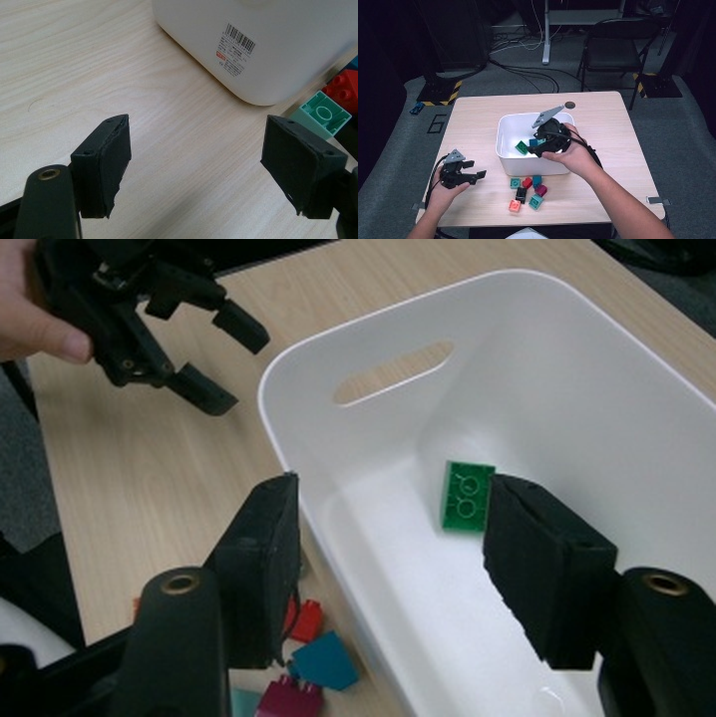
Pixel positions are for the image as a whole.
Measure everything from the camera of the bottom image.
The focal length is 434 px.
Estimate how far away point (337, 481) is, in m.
0.325
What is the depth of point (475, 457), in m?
0.343
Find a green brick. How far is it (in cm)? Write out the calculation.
Pixel: (467, 497)
Opposite edges: (463, 533), (471, 464)
Size in the image = √((471 - 463)² + (533 - 464)²) = 69 px
Actual size ≈ 4.9 cm
Depth = focal length × actual size / size in the image = 434 × 4.9 / 69 = 30.8 cm
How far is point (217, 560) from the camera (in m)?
0.070
